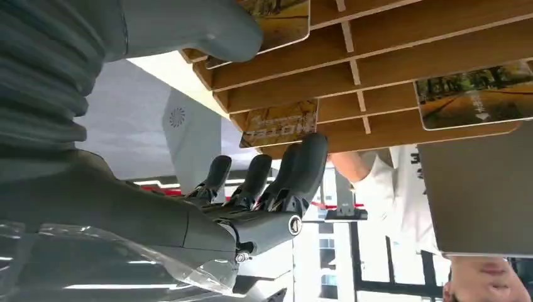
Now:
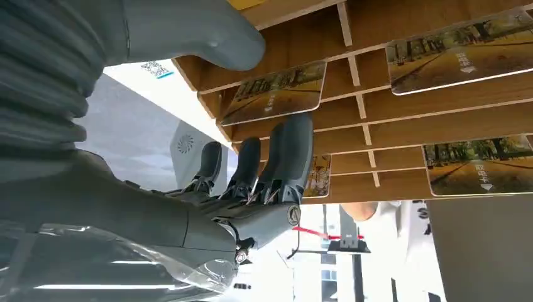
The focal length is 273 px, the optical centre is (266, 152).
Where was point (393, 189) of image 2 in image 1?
[384, 134]
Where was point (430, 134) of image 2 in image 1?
[423, 67]
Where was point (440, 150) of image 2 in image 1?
[433, 84]
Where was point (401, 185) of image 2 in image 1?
[393, 130]
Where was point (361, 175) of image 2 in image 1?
[350, 123]
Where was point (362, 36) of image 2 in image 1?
out of view
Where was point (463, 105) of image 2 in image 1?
[459, 27]
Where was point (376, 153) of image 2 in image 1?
[365, 94]
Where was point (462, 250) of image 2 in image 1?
[454, 199]
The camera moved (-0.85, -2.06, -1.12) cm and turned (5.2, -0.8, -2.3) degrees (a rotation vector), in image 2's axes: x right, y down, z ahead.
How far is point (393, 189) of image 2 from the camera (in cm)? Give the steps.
Same point in image 1: (384, 134)
Lens distortion: small
Corrected for the turn = (384, 134) rotated by (-5.2, 0.8, 2.3) degrees = (389, 164)
Shift in y = 164 - 189 = -25 px
Pixels from centre = 164 - 152 = 12 px
Depth = (focal length · move down - pixels from centre · move ahead) / shift = (273 · (-2.06) - 12 · (-1.12)) / (-25) = (-562.38 - (-13.44)) / (-25) = -548.94 / (-25) = 22.0 cm
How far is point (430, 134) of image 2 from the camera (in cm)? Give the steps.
Same point in image 1: (423, 67)
Lens distortion: small
Corrected for the turn = (423, 67) rotated by (-5.2, 0.8, 2.3) degrees = (427, 99)
Shift in y = 99 - 134 = -35 px
Pixels from centre = 99 - 152 = -53 px
Depth = (focal length · move down - pixels from centre · move ahead) / shift = (273 · (-2.06) - (-53) · (-1.12)) / (-35) = (-562.38 - 59.36) / (-35) = -621.74 / (-35) = 17.8 cm
